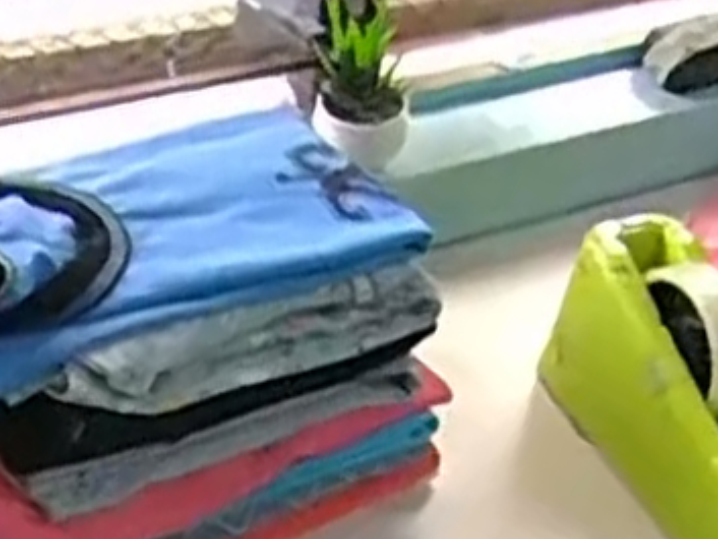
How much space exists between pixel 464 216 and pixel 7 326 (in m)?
0.432

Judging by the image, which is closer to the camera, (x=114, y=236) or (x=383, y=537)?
(x=114, y=236)

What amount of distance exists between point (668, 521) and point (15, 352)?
0.368m

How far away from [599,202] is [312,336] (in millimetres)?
350

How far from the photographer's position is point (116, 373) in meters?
0.619

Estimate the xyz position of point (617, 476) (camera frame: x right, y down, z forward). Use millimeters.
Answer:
(147, 118, 789)

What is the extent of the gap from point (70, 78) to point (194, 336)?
0.330 metres

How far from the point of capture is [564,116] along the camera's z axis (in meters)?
1.031

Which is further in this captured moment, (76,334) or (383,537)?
(383,537)

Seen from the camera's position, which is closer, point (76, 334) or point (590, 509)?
point (76, 334)

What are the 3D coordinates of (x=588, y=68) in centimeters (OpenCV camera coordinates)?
(16.5, -14.5, 100.7)

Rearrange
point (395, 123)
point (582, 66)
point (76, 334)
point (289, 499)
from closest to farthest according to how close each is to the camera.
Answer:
point (76, 334), point (289, 499), point (395, 123), point (582, 66)

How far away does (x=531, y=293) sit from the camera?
3.197ft

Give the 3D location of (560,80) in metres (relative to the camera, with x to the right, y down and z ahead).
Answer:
(0.145, -0.136, 1.003)

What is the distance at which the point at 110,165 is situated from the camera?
72.5cm

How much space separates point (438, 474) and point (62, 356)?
9.99 inches

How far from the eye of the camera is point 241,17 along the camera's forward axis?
93.9 centimetres

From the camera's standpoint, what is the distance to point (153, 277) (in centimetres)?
64.4

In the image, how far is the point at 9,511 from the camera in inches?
24.43

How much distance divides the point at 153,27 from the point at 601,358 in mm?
370

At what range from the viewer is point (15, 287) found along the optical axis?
601mm

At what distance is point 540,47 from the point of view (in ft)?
3.356

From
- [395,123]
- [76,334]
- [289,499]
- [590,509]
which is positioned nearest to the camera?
[76,334]
